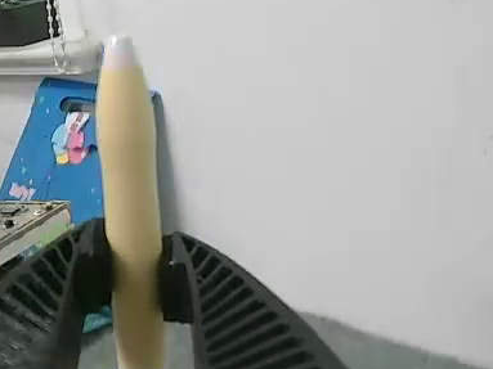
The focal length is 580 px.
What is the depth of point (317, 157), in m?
0.513
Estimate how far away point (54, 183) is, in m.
0.644
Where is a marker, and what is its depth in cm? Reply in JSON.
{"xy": [125, 117], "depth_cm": 11.7}
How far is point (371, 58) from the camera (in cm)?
45.6
